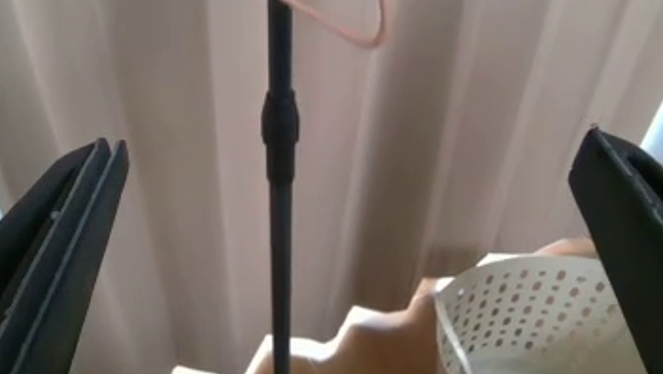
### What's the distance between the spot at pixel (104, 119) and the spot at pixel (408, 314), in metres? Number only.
0.908

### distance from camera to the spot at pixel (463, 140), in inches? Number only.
44.9

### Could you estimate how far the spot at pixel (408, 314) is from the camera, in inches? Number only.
57.1

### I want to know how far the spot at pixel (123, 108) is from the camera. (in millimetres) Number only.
783

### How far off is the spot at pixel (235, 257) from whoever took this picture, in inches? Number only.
39.8

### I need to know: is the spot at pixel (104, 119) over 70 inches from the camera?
No.

